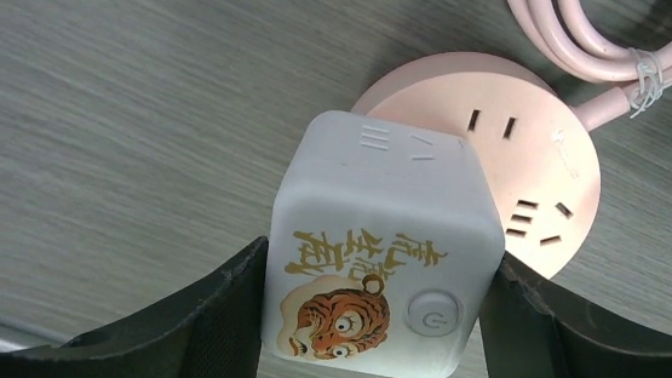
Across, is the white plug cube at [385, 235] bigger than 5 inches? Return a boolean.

false

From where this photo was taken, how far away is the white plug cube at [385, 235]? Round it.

11 centimeters

